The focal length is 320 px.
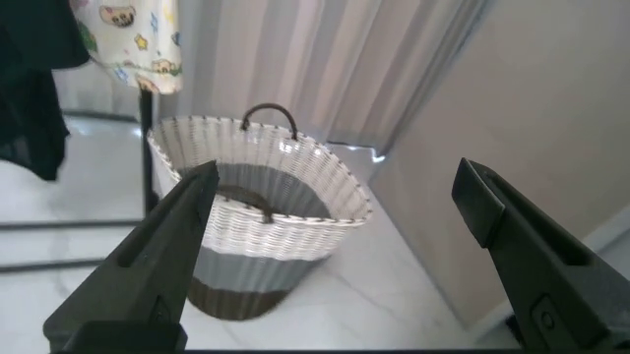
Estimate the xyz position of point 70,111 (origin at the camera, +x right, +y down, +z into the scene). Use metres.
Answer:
(-0.999, -0.272, 1.285)

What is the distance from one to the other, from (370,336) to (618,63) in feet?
3.38

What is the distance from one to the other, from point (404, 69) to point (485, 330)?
119.3cm

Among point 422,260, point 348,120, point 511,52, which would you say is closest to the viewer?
point 511,52

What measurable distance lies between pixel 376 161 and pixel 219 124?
3.844ft

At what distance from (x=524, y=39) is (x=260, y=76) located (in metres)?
1.00

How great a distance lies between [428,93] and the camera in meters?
1.37

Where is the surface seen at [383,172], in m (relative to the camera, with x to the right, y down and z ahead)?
(0.341, -0.024, 1.532)

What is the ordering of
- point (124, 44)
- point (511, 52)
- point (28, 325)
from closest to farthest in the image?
point (124, 44) → point (28, 325) → point (511, 52)

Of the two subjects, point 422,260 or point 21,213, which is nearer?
point 21,213

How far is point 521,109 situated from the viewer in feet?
3.36

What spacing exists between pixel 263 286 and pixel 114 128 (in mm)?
1022

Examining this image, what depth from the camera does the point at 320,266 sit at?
1.11m

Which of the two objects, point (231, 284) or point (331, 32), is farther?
point (331, 32)

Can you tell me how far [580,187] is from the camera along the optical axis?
0.87m

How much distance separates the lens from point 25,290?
771 millimetres

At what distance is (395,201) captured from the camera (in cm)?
143.5

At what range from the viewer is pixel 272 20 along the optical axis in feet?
4.07

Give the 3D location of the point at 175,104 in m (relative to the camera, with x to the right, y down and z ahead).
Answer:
(-0.604, -0.321, 1.387)

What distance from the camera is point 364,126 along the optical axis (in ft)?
5.78

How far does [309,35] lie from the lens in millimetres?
1302

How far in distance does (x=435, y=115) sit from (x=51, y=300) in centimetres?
139.7

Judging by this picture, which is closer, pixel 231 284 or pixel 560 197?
pixel 231 284
